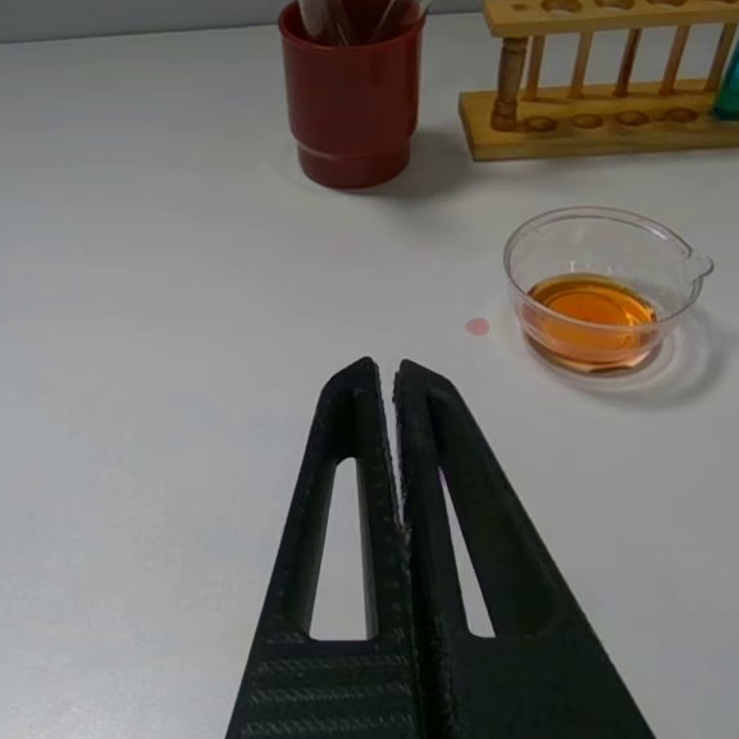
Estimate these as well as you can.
- Let's figure out how wide the container is. Use cm. Digits only.
= 8.8
- From the camera, how far is the container (cm)? Digits only.
= 41.9
